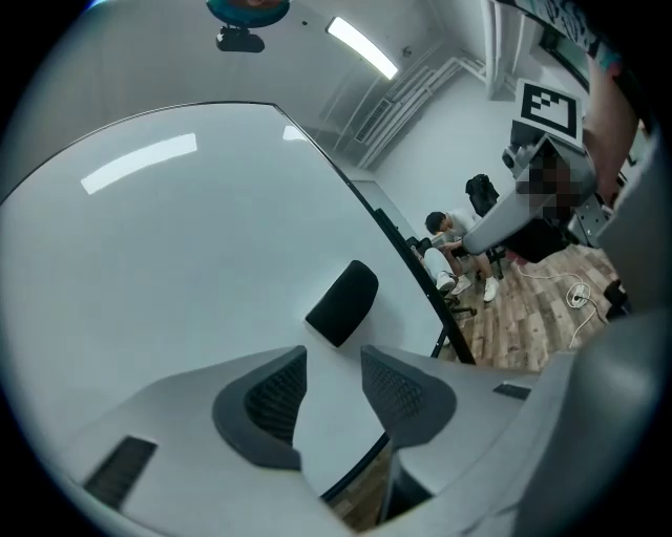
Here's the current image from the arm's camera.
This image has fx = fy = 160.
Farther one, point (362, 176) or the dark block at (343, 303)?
The farther one is point (362, 176).

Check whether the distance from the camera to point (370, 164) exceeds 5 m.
no

